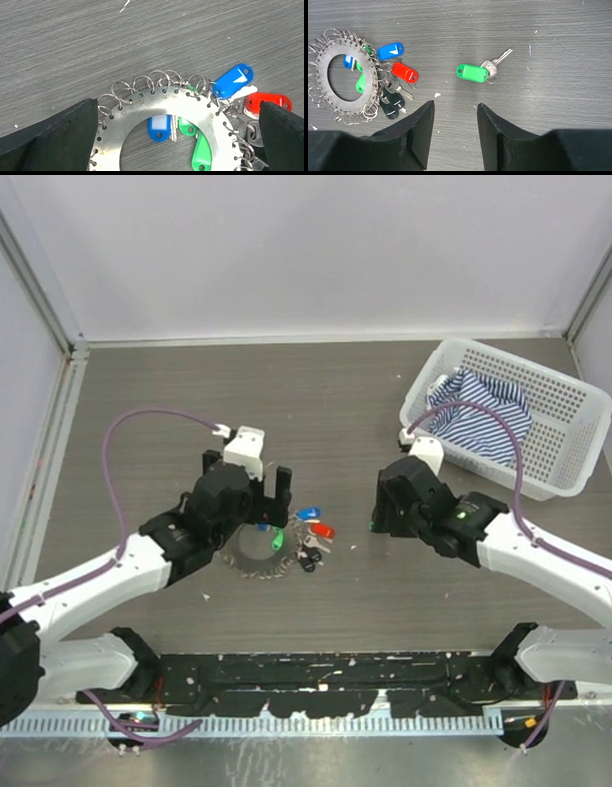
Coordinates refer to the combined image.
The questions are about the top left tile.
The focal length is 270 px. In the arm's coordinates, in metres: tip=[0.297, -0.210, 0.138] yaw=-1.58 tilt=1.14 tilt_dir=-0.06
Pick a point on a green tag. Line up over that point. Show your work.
Green tag: at (201, 153)
Going straight down, the gripper lands at: (167, 123)
Offset right in the picture ≈ 0.032 m
Offset up in the picture ≈ -0.029 m
Picture right, in the arm's axes = (cos(yaw), sin(yaw)) = (cos(-1.58), sin(-1.58)) = (-0.009, -1.000)
Picture up, in the arm's axes = (-sin(yaw), cos(yaw)) = (1.000, -0.009)
Move = offset right * picture right + offset up * picture up = 0.032 * (-0.009, -1.000) + (-0.029) * (1.000, -0.009) = (-0.029, -0.032) m
New position = tip + move = (0.297, -0.210) + (-0.029, -0.032) = (0.268, -0.242) m
Length of the move = sqrt((-0.029)^2 + (-0.032)^2) = 0.043 m
Already lined up (within 0.02 m)? 0.043 >= 0.02, so no
